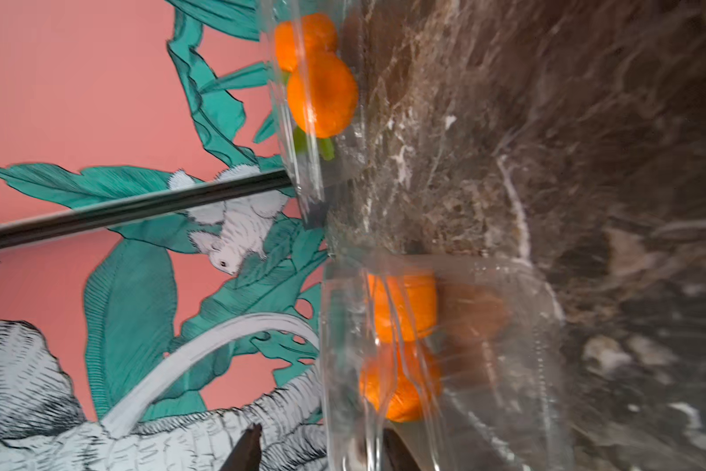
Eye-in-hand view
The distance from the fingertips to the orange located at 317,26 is 0.302 m.
